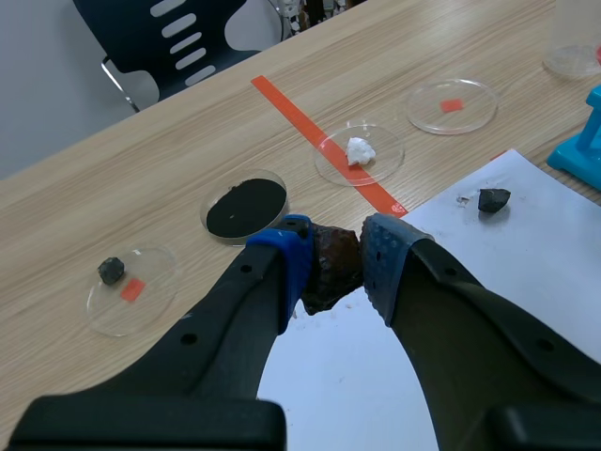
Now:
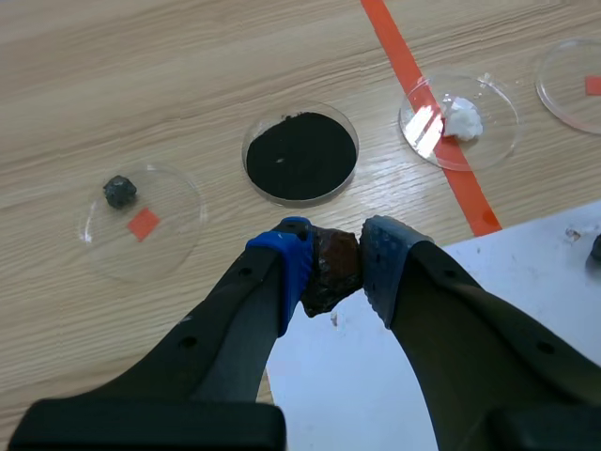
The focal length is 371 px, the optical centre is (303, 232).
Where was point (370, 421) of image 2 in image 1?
[340, 383]
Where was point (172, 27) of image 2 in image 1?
[140, 156]
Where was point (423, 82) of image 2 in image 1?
[327, 138]
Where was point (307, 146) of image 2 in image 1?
[250, 201]
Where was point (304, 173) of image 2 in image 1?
[251, 219]
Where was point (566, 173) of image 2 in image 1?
[445, 163]
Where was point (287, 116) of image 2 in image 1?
[233, 187]
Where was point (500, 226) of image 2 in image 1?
[406, 211]
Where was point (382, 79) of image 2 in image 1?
[298, 144]
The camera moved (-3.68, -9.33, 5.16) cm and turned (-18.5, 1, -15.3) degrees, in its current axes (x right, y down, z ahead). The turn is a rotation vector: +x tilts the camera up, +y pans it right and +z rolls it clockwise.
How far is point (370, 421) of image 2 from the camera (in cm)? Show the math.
Match in image 1: (340, 383)
Lens distortion: small
With the camera's turn undone = (340, 383) rotated by (18.5, -1, 15.3) degrees = (308, 260)
Disparity in y = 260 − 421 = -161 px
Pixels from centre = 260 − 232 = 28 px
Depth = (focal length × move down − pixels from centre × move ahead) ÷ disparity = (371 × (-9.33) − 28 × 5.16) ÷ (-161) = (-3461.43 − 144.48) ÷ (-161) = -3605.91 ÷ (-161) = 22.4 cm
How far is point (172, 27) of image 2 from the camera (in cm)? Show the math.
Match in image 1: (140, 156)
Lens distortion: small
With the camera's turn undone = (140, 156) rotated by (18.5, -1, 15.3) degrees = (154, -34)
Disparity in y = -34 − 27 = -61 px
Pixels from centre = -34 − 232 = -266 px
Depth = (focal length × move down − pixels from centre × move ahead) ÷ disparity = (371 × (-9.33) − (-266) × 5.16) ÷ (-61) = (-3461.43 − (-1372.56)) ÷ (-61) = -2088.87 ÷ (-61) = 34.2 cm
